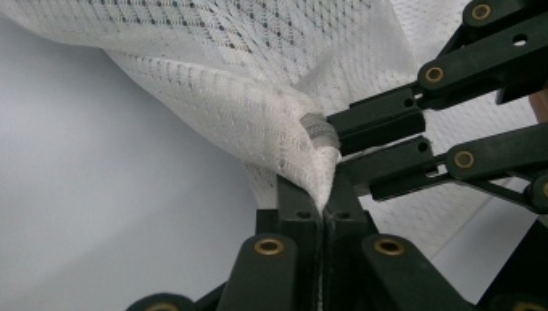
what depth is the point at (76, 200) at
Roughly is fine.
The point at (76, 200) sits about 6 in away.

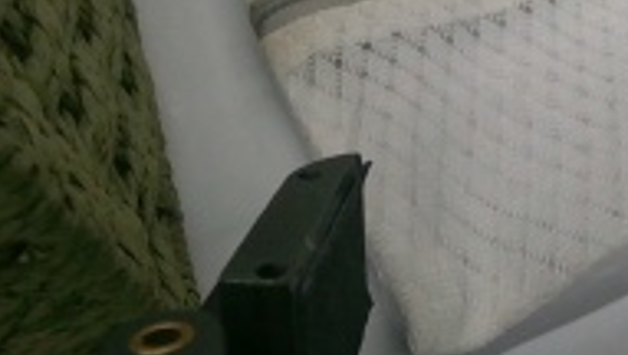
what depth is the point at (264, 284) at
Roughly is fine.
The point at (264, 284) sits about 3 in away.

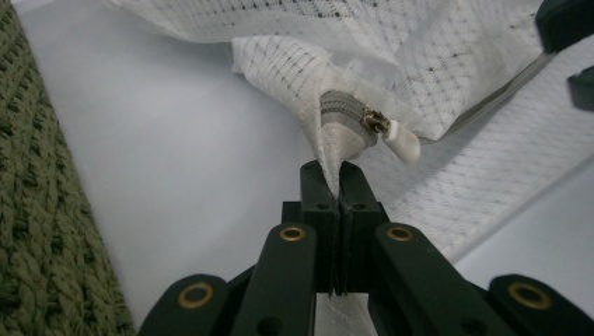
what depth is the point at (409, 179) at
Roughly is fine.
The point at (409, 179) sits about 5 in away.

